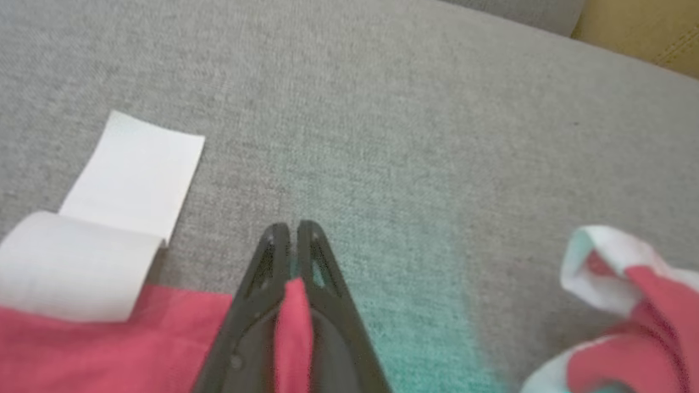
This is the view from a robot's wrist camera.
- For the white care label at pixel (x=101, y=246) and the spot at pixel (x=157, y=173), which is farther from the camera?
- Comparing the spot at pixel (x=157, y=173) and the white care label at pixel (x=101, y=246), the more distant object is the spot at pixel (x=157, y=173).
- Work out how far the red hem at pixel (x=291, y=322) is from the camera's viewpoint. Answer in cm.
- From the lens, the red hem at pixel (x=291, y=322) is about 7.2cm away.
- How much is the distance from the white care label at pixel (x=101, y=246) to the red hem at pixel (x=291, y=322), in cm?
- The red hem at pixel (x=291, y=322) lies at a distance from the white care label at pixel (x=101, y=246) of about 4.1cm.
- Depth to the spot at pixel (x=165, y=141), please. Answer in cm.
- The range from the camera to the spot at pixel (x=165, y=141) is 10.5cm.
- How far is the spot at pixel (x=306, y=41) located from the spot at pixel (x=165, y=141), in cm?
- Between the spot at pixel (x=306, y=41) and the spot at pixel (x=165, y=141), the distance is 6.6cm.
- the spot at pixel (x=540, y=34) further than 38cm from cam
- no
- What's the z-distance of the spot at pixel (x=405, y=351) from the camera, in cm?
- The spot at pixel (x=405, y=351) sits 10.1cm from the camera.
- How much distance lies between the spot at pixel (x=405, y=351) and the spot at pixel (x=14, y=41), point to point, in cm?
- The Euclidean distance from the spot at pixel (x=405, y=351) to the spot at pixel (x=14, y=41) measures 13.6cm.
